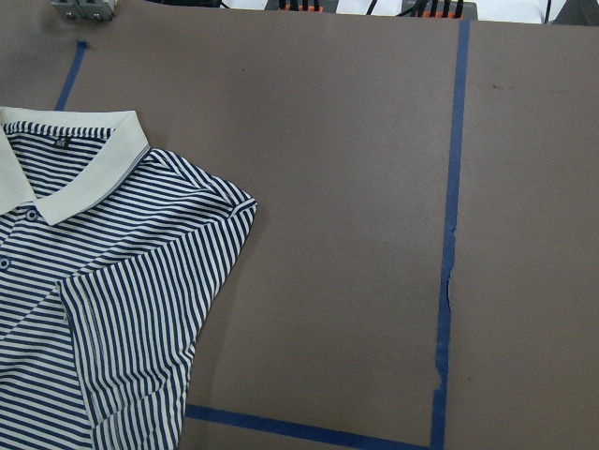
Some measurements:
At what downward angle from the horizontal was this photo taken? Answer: 71 deg
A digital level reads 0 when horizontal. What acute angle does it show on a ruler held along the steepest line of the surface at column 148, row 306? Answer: 9 deg
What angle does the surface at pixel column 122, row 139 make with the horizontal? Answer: 18 deg
